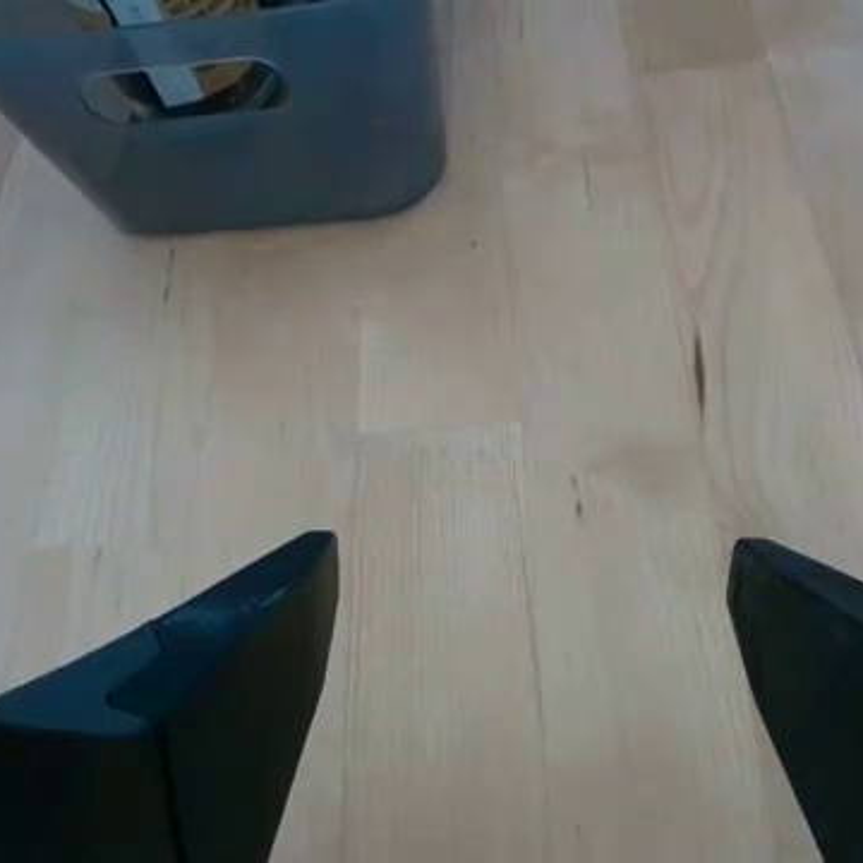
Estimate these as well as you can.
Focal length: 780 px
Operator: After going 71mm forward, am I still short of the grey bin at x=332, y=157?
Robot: yes
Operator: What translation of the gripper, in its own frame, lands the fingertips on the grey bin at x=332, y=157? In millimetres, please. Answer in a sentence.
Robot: The TCP reaches the grey bin at x=332, y=157 after a tool-frame translation of 46mm left, 56mm up and 142mm forward.
